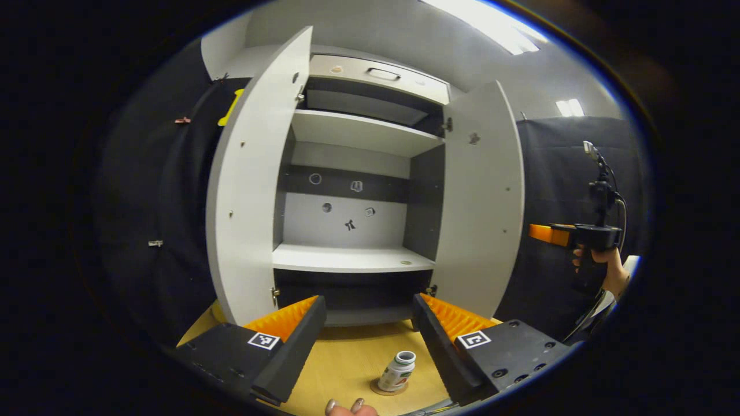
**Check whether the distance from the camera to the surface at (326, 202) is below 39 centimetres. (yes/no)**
No.

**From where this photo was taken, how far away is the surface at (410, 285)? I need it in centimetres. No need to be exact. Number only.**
65

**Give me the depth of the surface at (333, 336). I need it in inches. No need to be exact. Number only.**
20

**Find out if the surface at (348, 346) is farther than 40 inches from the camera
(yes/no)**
No.

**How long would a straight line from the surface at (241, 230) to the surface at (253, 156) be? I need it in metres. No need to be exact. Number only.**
0.13

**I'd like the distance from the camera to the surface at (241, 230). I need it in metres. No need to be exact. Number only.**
0.22

